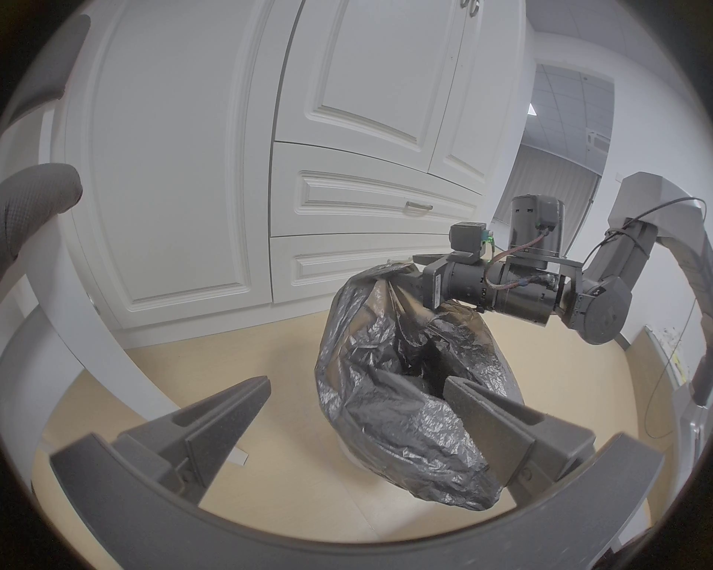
**Question:** Would you say the spot at (262, 251) lies more than 20 centimetres from where the camera is?
a: No
b: Yes
**Answer:** b: Yes

**Question:** Could you check which is nearer to the camera, the spot at (283, 353) or the spot at (346, 161)?
a: the spot at (283, 353)
b: the spot at (346, 161)
**Answer:** b: the spot at (346, 161)

**Question:** how far away is the spot at (375, 286) from the camera in this shot
a: 11 centimetres
b: 22 centimetres
**Answer:** b: 22 centimetres

**Question:** For this image, is the spot at (484, 307) less than 42 centimetres away from the camera?
a: Yes
b: No
**Answer:** a: Yes

**Question:** Range to the spot at (389, 200)?
a: 71 centimetres
b: 30 centimetres
c: 46 centimetres
**Answer:** c: 46 centimetres

**Question:** Calculate the distance from the spot at (346, 161) to the spot at (389, 200).
a: 16 centimetres
b: 8 centimetres
**Answer:** a: 16 centimetres

